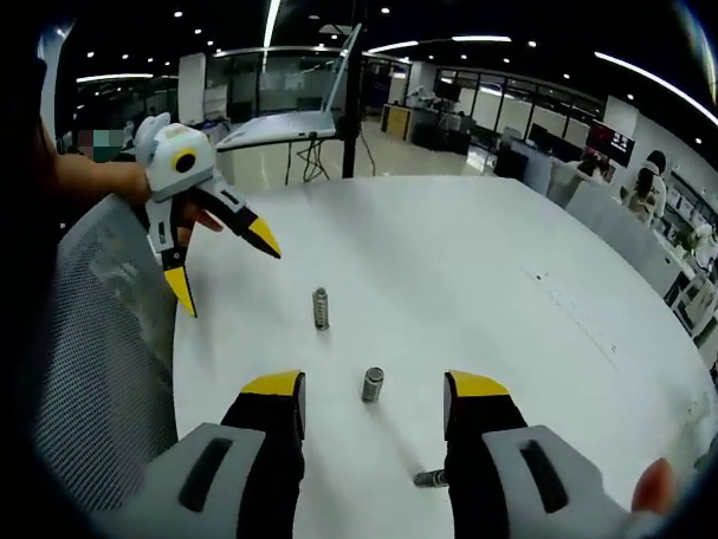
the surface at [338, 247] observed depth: 40.9 cm
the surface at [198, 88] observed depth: 335.5 cm
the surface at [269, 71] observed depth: 385.5 cm
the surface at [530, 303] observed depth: 33.8 cm
